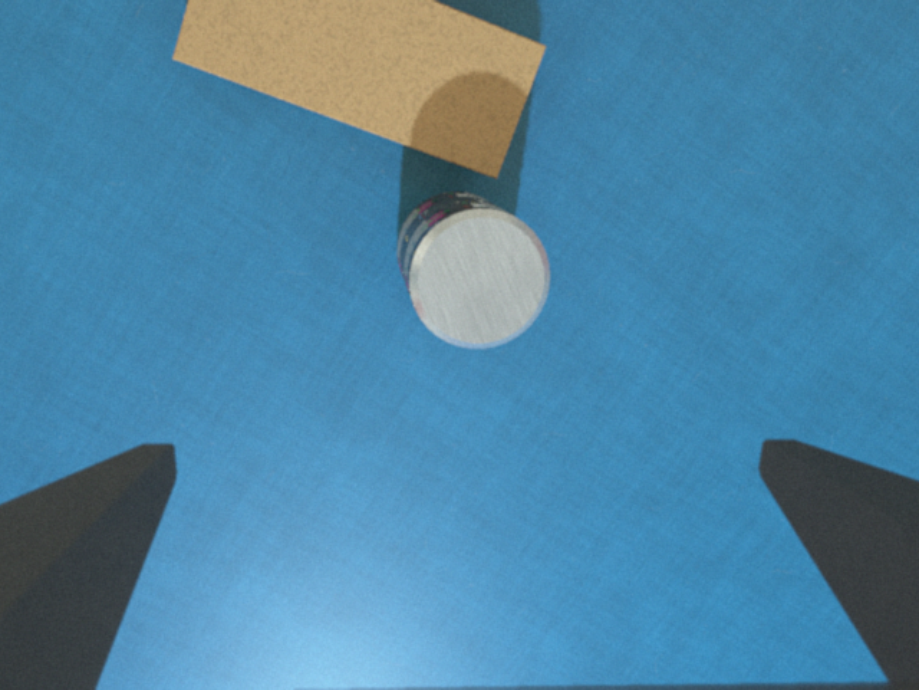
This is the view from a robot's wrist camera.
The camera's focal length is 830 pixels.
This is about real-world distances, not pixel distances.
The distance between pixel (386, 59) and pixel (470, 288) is 13.3cm.
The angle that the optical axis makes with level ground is 73°.
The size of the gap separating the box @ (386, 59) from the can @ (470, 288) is 1.4cm.
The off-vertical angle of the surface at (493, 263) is 90°.
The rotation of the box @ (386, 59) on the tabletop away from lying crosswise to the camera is 21°.
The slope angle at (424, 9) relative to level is 0°.
